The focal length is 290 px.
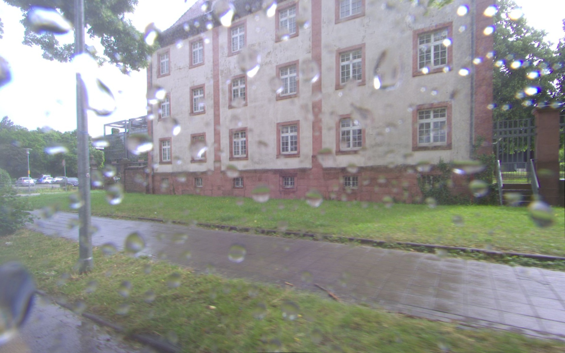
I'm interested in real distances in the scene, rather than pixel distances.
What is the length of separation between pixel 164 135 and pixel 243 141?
8053 mm

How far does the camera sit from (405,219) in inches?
307

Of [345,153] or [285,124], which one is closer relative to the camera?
[345,153]

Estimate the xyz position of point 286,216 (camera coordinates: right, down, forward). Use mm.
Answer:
(122, 1000, 8830)

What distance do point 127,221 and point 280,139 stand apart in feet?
32.9

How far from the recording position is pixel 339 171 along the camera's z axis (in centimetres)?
1526

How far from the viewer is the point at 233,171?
62.7 feet

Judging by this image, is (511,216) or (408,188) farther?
(408,188)

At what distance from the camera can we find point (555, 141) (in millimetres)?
10777

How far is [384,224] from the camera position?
7269mm

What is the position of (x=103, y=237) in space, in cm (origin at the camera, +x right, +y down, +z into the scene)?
(-435, 129, 700)

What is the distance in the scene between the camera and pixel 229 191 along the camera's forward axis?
63.5 ft

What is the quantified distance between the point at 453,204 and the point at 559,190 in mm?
3447

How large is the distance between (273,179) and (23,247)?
12.5 metres

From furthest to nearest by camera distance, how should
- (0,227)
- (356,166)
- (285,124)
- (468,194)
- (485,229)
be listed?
(285,124), (356,166), (468,194), (0,227), (485,229)

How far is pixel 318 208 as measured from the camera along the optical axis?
10533 millimetres

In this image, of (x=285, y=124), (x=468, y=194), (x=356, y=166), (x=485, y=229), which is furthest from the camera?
(x=285, y=124)

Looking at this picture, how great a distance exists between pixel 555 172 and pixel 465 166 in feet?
9.36

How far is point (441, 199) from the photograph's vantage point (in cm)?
1277

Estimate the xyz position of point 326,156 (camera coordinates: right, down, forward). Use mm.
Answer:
(2382, -1307, 15659)

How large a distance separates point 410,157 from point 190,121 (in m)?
15.3

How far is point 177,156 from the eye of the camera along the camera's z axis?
873 inches

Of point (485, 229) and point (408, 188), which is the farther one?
point (408, 188)
